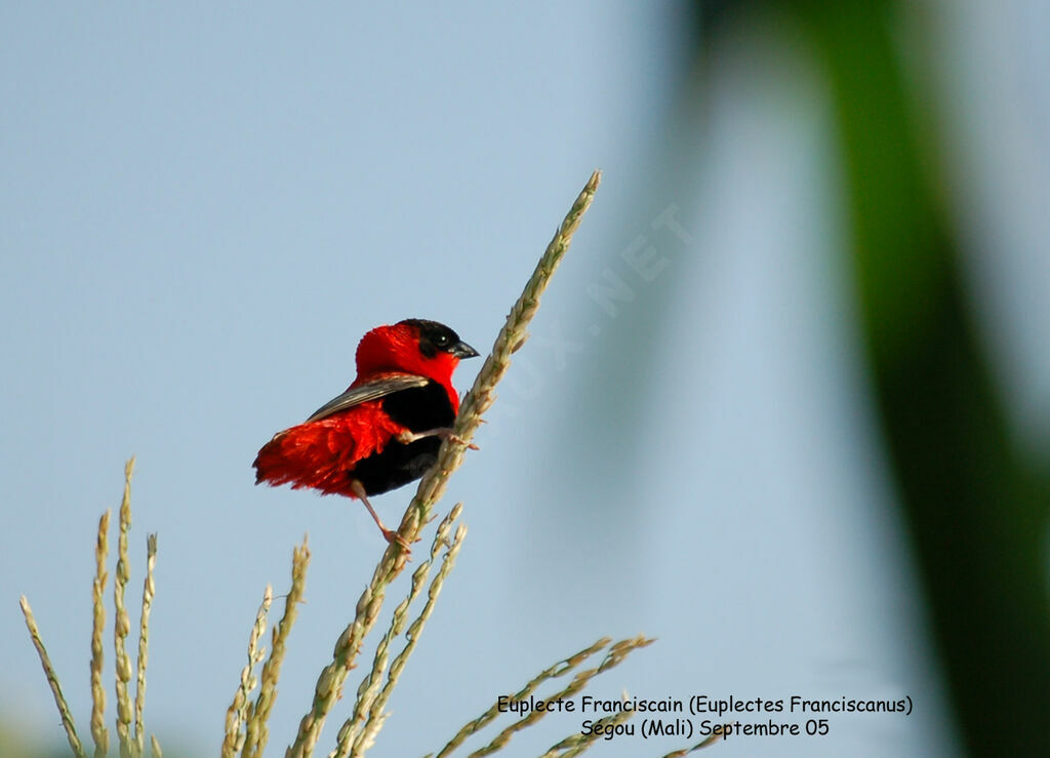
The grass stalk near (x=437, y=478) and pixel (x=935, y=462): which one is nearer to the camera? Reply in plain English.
Going with pixel (x=935, y=462).

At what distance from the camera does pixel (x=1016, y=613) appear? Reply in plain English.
Its depth is about 40.0 cm.

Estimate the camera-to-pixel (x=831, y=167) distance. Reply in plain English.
41.1 cm or so.

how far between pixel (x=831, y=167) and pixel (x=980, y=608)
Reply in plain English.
Around 12.4 cm.

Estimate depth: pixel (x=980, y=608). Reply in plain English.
39.9 cm, roughly.

